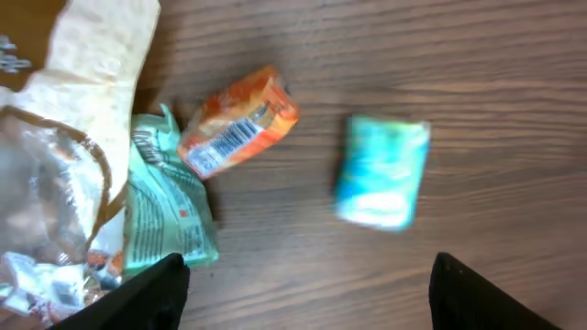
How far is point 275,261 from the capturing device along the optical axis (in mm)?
253

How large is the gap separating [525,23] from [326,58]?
0.477 ft

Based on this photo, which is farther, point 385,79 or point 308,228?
point 308,228

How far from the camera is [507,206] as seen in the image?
25.9 centimetres

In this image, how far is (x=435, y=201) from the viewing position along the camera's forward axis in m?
0.25

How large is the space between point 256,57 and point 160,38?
0.06 metres

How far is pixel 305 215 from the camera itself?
242mm

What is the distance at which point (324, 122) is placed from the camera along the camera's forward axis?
21.8 cm

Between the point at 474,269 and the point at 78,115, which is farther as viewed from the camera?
the point at 474,269

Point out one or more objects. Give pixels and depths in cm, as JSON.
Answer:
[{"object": "orange packet", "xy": [237, 123], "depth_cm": 16.6}, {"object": "blurred teal packet", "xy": [382, 171], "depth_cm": 21.1}]

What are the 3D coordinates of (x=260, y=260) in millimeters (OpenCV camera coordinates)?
(-28, 80, 252)

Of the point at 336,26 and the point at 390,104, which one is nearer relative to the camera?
the point at 336,26

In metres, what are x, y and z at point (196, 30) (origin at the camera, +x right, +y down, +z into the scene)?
(-0.063, -0.087, 0.191)

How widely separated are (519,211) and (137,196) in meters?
0.31

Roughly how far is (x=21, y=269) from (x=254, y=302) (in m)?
0.17

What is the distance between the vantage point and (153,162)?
18.2 centimetres

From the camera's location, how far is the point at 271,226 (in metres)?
0.24

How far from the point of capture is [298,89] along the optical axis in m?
0.21
